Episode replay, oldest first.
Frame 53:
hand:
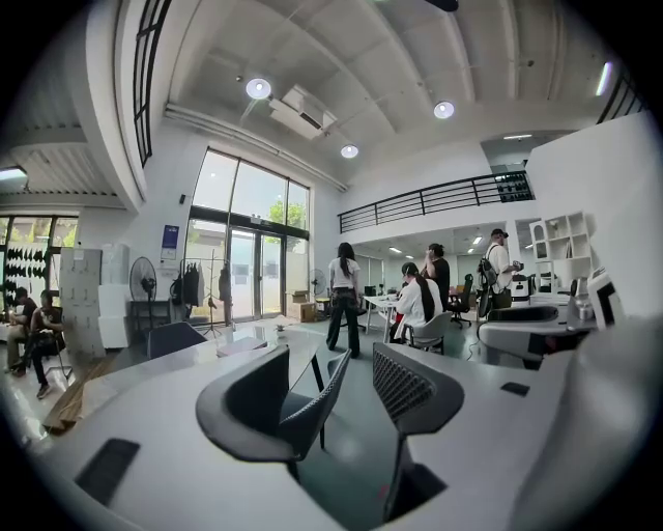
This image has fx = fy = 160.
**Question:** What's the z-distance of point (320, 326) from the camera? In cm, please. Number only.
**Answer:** 364

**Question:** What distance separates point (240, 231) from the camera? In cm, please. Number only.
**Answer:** 369

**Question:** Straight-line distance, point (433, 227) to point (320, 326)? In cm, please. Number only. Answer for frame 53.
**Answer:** 403

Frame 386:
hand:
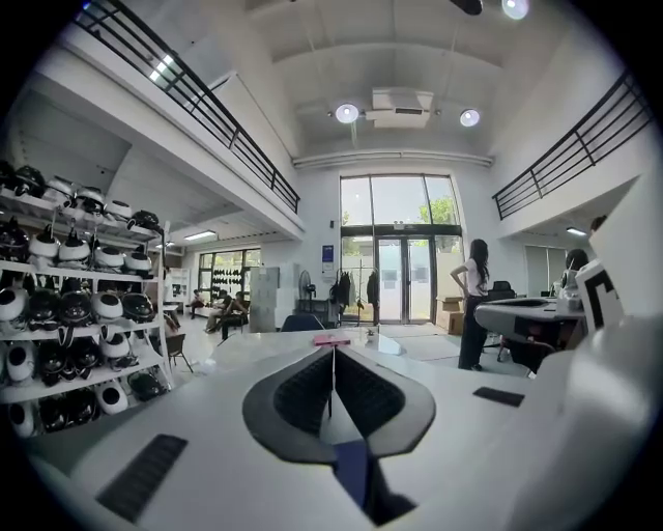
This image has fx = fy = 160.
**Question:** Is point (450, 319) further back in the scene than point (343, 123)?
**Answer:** No.

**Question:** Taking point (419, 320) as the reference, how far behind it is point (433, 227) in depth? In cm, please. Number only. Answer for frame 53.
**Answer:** 238

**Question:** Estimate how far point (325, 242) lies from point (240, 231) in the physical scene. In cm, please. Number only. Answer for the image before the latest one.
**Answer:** 284

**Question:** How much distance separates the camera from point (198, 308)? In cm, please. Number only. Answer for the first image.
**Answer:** 284

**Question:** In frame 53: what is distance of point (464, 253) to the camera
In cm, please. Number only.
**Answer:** 574

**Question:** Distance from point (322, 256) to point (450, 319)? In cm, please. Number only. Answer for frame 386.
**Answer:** 349

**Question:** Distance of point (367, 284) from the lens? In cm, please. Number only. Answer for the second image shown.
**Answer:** 376

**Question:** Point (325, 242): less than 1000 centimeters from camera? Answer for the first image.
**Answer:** Yes.

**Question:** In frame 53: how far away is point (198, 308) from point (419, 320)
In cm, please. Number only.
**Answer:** 413

